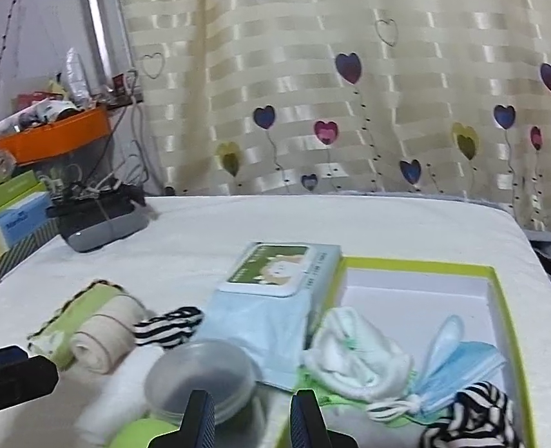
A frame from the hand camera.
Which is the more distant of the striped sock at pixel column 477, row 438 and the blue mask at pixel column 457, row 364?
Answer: The blue mask
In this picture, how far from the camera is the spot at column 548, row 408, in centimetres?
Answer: 21.7 centimetres
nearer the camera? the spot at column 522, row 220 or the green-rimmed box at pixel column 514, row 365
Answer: The green-rimmed box at pixel column 514, row 365
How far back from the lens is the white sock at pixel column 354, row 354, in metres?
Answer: 0.224 metres
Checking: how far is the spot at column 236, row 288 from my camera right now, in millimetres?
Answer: 289 millimetres
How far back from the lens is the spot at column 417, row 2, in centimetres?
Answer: 62.0 centimetres
